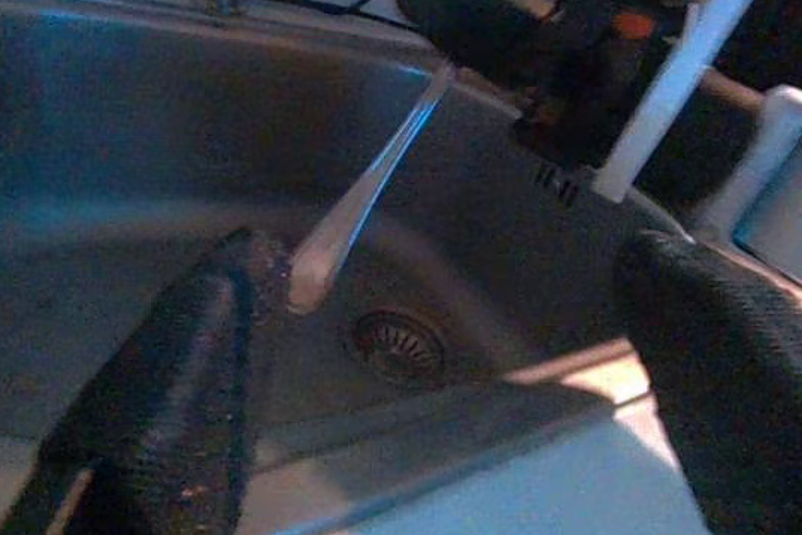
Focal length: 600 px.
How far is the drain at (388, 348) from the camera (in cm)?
52.5
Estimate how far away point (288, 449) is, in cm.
16.0
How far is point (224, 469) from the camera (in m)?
0.07
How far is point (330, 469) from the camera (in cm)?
15.8
